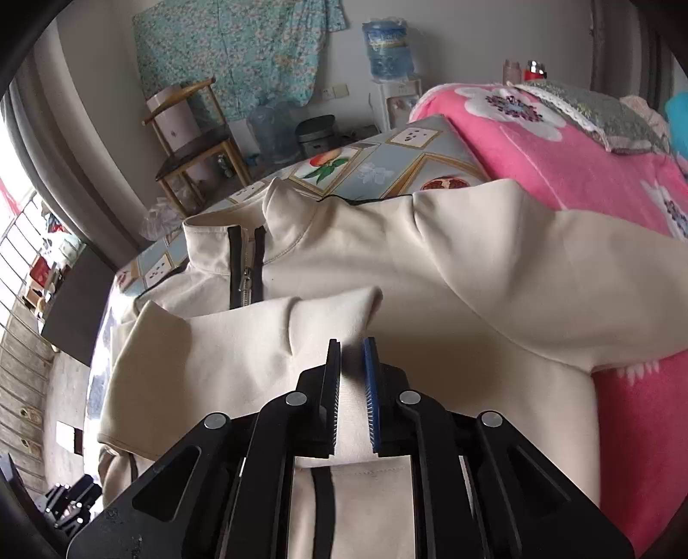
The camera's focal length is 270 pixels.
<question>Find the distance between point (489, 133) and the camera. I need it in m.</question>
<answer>about 0.308 m</answer>
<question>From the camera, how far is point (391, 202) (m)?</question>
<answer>about 0.245 m</answer>
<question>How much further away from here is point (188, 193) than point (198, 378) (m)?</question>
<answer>about 1.072 m</answer>
